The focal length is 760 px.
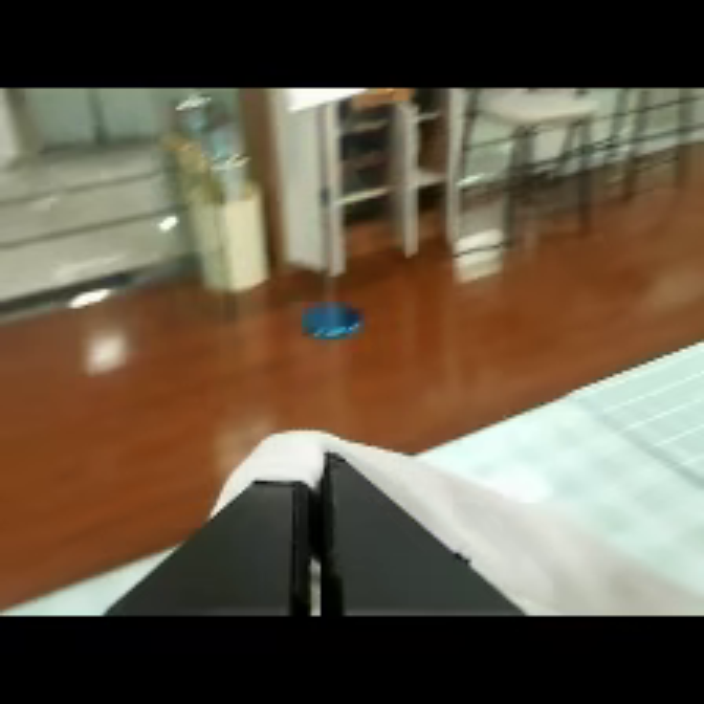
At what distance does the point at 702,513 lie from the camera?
1041 millimetres

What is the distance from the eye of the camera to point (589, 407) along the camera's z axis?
1249 mm

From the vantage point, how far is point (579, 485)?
108.9 cm
